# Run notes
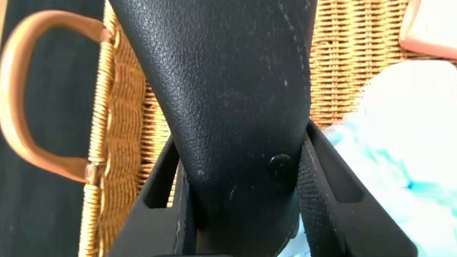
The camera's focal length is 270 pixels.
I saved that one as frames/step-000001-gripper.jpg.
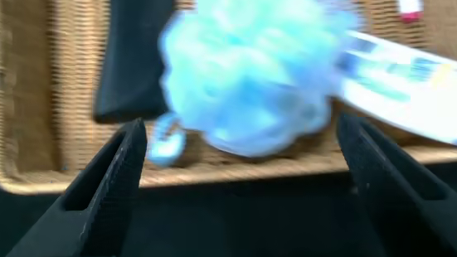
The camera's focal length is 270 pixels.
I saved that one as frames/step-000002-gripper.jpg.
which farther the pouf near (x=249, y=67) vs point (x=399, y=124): Point (x=399, y=124)
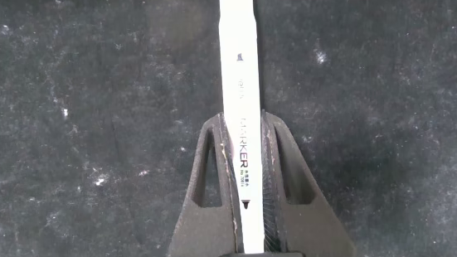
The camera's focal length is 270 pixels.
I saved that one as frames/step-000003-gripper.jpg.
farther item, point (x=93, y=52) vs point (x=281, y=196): Point (x=93, y=52)
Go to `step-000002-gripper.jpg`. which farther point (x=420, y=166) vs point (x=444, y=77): Point (x=444, y=77)
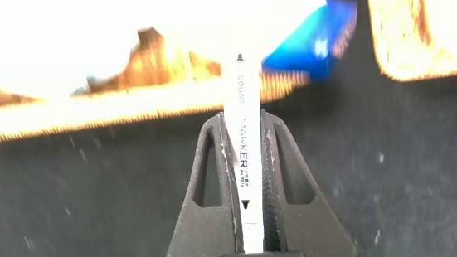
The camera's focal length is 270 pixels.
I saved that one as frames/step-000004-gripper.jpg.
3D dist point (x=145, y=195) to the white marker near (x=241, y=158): 6.1 inches
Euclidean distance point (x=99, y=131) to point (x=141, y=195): 2.8 inches
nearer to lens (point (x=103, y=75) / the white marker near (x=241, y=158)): The white marker near (x=241, y=158)
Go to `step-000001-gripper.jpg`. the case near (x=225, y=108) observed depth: 3.3 inches
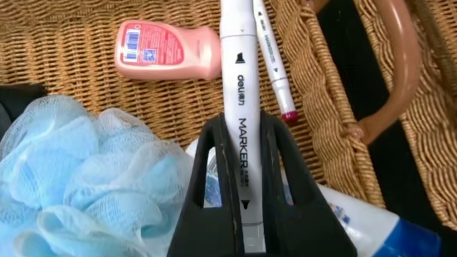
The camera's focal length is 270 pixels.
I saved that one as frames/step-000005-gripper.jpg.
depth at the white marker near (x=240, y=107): 4.5 inches
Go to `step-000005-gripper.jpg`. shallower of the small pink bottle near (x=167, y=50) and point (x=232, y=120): Point (x=232, y=120)
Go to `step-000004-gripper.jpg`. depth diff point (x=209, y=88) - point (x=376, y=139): -2.6 inches
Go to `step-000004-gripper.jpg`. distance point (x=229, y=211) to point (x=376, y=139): 8.6 inches
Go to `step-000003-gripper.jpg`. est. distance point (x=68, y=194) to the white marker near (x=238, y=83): 3.8 inches
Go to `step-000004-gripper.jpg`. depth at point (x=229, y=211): 3.5 inches
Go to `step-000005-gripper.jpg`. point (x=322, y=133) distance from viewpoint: 8.9 inches
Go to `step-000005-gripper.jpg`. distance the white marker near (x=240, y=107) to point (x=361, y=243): 4.0 inches
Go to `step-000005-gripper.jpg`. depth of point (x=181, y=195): 6.0 inches
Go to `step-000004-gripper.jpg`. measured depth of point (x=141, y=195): 9.4 inches
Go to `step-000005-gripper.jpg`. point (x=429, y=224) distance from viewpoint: 9.4 inches
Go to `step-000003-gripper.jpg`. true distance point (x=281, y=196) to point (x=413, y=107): 3.4 inches
